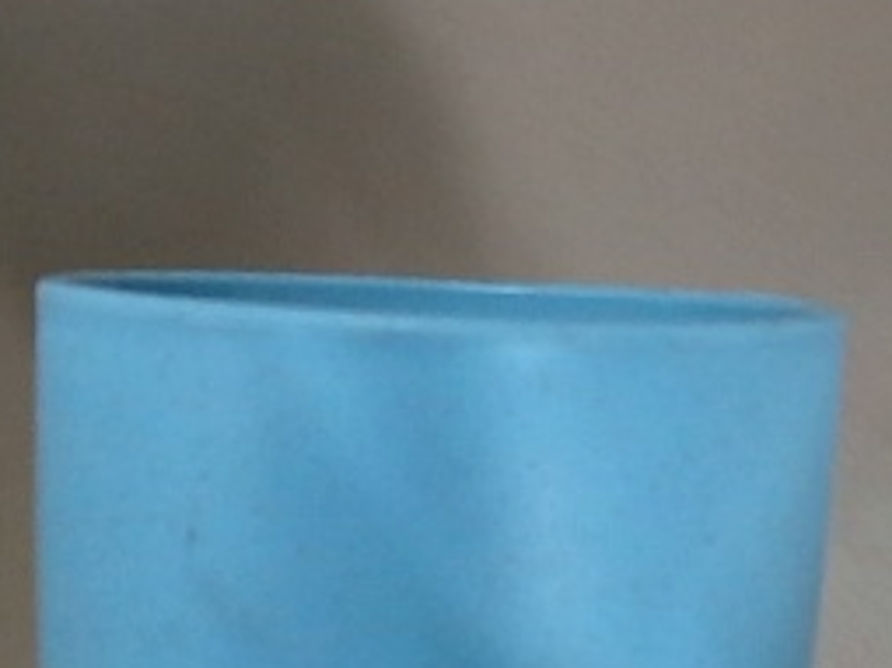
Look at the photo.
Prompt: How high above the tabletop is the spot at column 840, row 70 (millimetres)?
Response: 0mm

